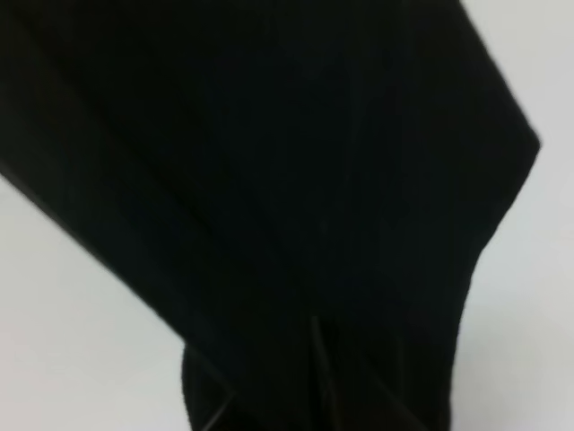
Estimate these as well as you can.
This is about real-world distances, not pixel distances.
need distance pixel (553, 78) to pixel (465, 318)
12.7 centimetres.
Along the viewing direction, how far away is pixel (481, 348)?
29.6 centimetres.
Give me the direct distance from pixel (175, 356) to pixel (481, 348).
16.1 centimetres.
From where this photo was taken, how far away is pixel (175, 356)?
26.8 centimetres.
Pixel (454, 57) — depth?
25.1 centimetres.
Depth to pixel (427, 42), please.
24.8 centimetres.
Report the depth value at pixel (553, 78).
26.3 centimetres.
